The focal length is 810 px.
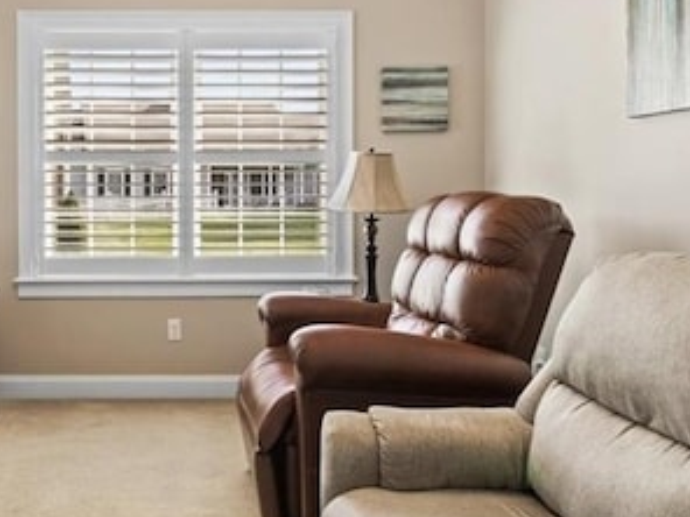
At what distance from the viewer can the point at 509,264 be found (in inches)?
108

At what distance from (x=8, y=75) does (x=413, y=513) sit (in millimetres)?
3141

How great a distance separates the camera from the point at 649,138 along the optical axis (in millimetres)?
2929

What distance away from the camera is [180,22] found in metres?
4.05

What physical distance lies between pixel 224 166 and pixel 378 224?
85 cm

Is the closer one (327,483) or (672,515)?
(672,515)

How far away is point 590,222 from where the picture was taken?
335 centimetres

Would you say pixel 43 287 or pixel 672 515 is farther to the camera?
pixel 43 287

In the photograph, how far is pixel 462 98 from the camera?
4376 millimetres

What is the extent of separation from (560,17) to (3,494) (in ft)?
9.55

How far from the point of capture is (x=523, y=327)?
106 inches

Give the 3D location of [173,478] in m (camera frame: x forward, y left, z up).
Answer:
(3.15, 0.67, -0.84)

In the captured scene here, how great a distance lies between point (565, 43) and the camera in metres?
3.50

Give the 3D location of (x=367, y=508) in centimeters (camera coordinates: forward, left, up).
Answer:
(187, -4, -54)

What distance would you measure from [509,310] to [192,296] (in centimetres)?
199

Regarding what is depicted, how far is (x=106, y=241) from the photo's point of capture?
13.6 feet

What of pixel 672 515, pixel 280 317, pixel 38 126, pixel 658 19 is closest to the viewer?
pixel 672 515

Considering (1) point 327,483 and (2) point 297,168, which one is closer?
(1) point 327,483

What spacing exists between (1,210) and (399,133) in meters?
2.11

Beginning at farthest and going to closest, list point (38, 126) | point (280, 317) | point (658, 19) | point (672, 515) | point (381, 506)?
1. point (38, 126)
2. point (280, 317)
3. point (658, 19)
4. point (381, 506)
5. point (672, 515)

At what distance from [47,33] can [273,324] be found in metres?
1.97

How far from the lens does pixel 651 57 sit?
112 inches

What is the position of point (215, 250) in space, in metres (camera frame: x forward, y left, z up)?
(4.26, 0.69, 0.04)
